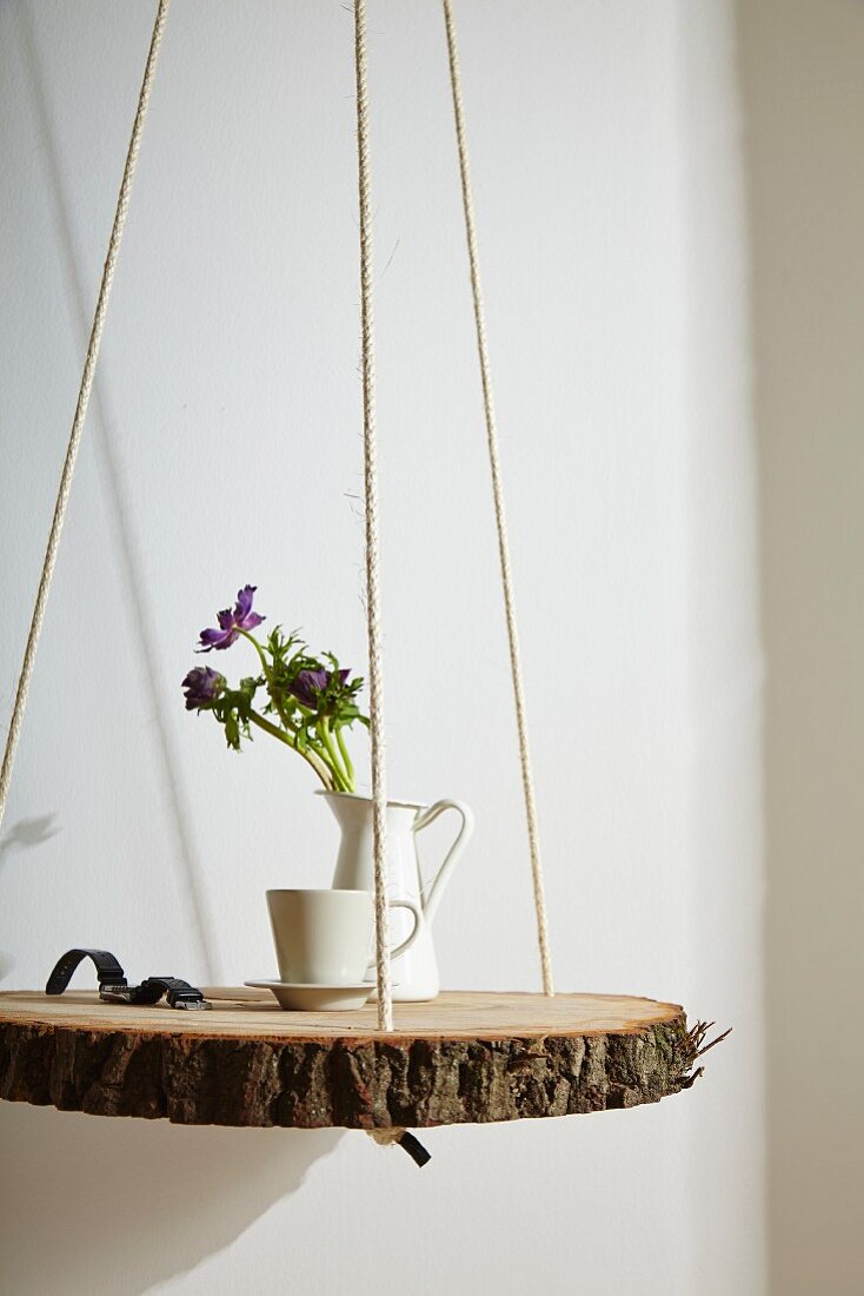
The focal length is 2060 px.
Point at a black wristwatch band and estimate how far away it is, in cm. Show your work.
Location: (120, 985)
Edges: (54, 967), (208, 1000)
Span in the image = sqrt((208 - 54)**2 + (1000 - 967)**2) = 157 px
Actual span ~ 11.8 cm
Depth = focal length * actual span / span in the image = 2060 * 11.8 / 157 = 154.8 cm
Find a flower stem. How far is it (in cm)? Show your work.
Location: (296, 748)
Edges: (250, 711), (333, 780)
Span in the image = sqrt((333 - 250)**2 + (780 - 711)**2) = 108 px
Actual span ~ 8.7 cm
Depth = focal length * actual span / span in the image = 2060 * 8.7 / 108 = 165.9 cm
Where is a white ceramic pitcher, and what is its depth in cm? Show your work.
Location: (399, 878)
Edges: (369, 798), (430, 997)
Span in the image = sqrt((430 - 369)**2 + (997 - 798)**2) = 208 px
Actual span ~ 16.3 cm
Depth = focal length * actual span / span in the image = 2060 * 16.3 / 208 = 161.4 cm
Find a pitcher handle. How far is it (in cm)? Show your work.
Location: (450, 854)
Edges: (430, 921), (452, 801)
Span in the image = sqrt((452 - 430)**2 + (921 - 801)**2) = 122 px
Actual span ~ 9.6 cm
Depth = focal length * actual span / span in the image = 2060 * 9.6 / 122 = 162.1 cm
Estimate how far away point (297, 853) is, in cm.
190.4
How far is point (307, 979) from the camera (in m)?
1.491
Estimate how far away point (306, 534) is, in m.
1.949
